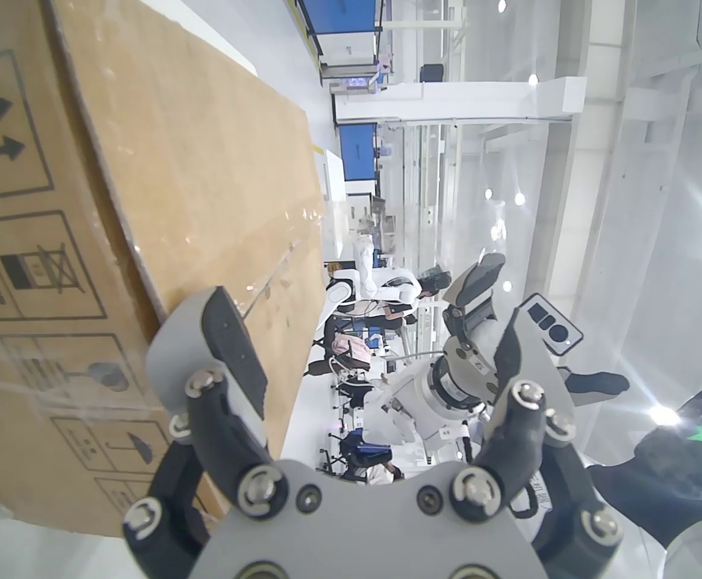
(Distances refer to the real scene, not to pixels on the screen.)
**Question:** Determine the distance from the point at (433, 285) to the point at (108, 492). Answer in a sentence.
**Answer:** The distance from the point at (433, 285) to the point at (108, 492) is 2.207 m.

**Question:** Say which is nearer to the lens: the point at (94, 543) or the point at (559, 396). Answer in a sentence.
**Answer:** Looking at the point at (94, 543) and the point at (559, 396), what sits nearer the lens is the point at (559, 396).

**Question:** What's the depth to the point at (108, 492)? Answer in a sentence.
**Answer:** Looking through the camera, the point at (108, 492) is about 0.131 m away.

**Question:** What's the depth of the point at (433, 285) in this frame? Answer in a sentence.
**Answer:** The distance from the camera to the point at (433, 285) is 2.201 m.

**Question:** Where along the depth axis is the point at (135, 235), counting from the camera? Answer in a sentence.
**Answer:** The point at (135, 235) is at a depth of 0.086 m.

